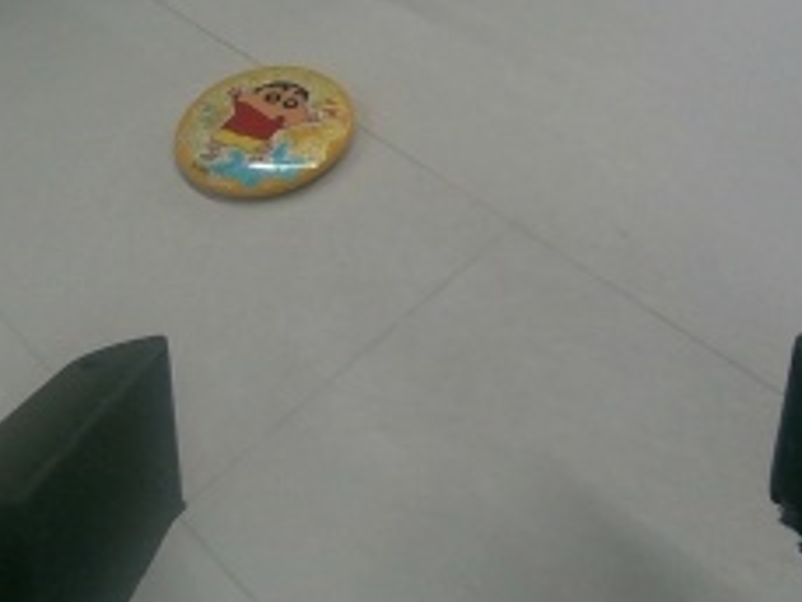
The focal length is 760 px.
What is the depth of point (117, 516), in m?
0.078
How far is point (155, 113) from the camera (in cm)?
19.8
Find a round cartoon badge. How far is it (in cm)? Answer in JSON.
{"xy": [264, 131], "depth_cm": 18.1}
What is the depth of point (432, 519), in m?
0.132
